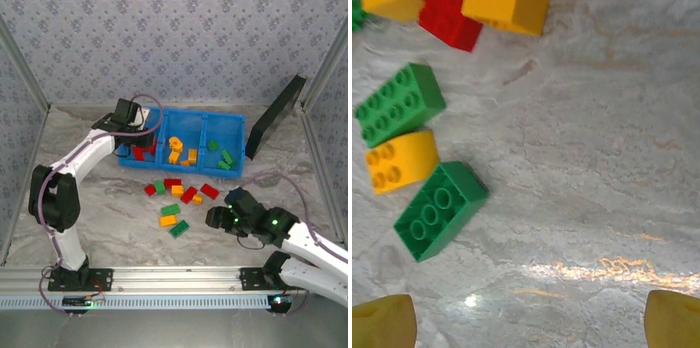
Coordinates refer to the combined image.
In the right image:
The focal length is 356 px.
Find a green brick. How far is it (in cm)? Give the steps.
Position in the image: (441, 210)
Endpoints: (418, 192), (460, 229)
Size in pixels = √((460 - 418)² + (229 - 192)²) = 56 px
True size ≈ 3.5 cm
Distance = focal length · true size / size in pixels = 356 · 3.5 / 56 = 22.2 cm
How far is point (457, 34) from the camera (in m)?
0.200
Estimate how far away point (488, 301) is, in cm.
23.5
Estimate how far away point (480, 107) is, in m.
0.220
